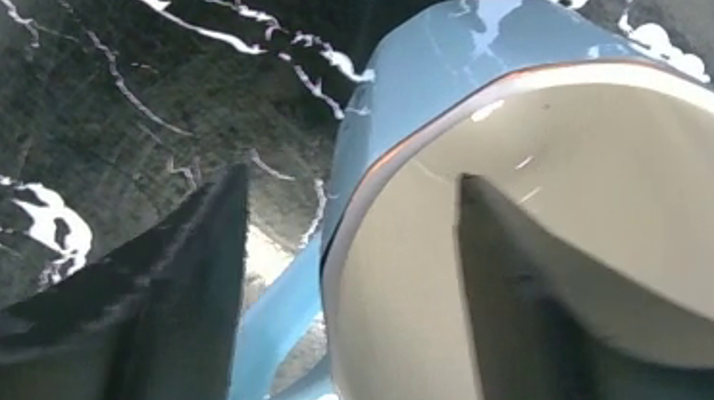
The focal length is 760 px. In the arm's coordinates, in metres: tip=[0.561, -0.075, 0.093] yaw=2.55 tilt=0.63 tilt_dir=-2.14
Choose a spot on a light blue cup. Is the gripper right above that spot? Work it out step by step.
Light blue cup: pixel (582, 202)
Going straight down, the gripper lands at: (349, 193)
Gap right in the image ≈ 0.059 m
Gap up in the image ≈ -0.020 m
Image right, in the arm's axes = (cos(yaw), sin(yaw)) = (cos(2.55), sin(2.55)) = (-0.830, 0.558)
Image up, in the arm's axes = (-sin(yaw), cos(yaw)) = (-0.558, -0.830)
Move = gap right × image right + gap up × image up = 0.059 × (-0.830, 0.558) + (-0.020) × (-0.558, -0.830) = (-0.038, 0.050) m
New position = tip + move = (0.561, -0.075) + (-0.038, 0.050) = (0.523, -0.025) m
Distance to move = √((-0.038)² + 0.050²) = 0.063 m
Lined up (within 0.02 m)? 0.063 ≥ 0.02, so no
